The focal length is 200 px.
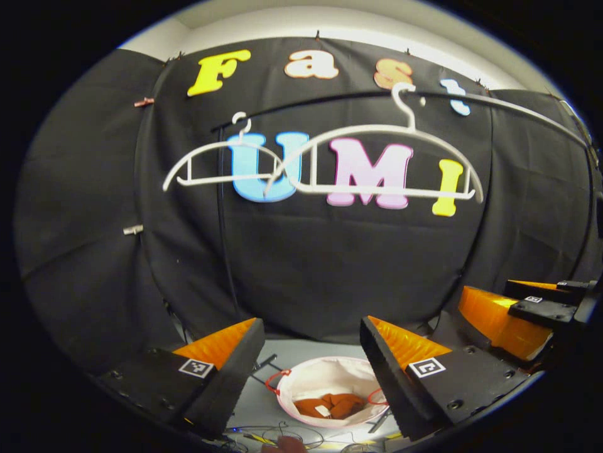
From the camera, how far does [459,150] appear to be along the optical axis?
67.8cm

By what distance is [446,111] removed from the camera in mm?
622

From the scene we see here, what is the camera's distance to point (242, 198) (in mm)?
778

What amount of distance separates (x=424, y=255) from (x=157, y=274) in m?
1.36

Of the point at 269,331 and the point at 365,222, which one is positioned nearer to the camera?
the point at 365,222

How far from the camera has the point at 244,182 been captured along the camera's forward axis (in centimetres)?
76.8

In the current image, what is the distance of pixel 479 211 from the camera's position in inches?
29.24

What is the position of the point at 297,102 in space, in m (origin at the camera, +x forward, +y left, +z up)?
(0.310, 0.011, 0.265)

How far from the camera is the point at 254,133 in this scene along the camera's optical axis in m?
0.73

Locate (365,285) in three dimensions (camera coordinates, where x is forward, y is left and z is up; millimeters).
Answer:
(877, -303, -319)

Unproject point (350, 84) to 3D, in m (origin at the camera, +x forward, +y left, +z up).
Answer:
(0.641, -0.200, 0.696)

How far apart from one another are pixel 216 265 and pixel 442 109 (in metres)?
1.43

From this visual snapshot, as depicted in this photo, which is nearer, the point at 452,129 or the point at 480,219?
the point at 452,129

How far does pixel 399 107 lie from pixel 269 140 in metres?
0.59

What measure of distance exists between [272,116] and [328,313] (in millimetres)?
1082

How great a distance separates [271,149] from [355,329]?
3.752 feet

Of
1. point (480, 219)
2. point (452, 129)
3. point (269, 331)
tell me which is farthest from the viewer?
point (269, 331)

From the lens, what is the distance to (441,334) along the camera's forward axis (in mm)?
747

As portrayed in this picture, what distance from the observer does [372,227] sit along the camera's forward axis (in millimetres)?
788

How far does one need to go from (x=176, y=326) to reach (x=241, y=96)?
1.52 m

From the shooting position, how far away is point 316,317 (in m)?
0.97

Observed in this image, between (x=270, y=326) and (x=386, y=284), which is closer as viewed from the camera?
(x=386, y=284)

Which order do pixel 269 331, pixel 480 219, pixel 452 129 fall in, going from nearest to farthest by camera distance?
pixel 452 129 < pixel 480 219 < pixel 269 331
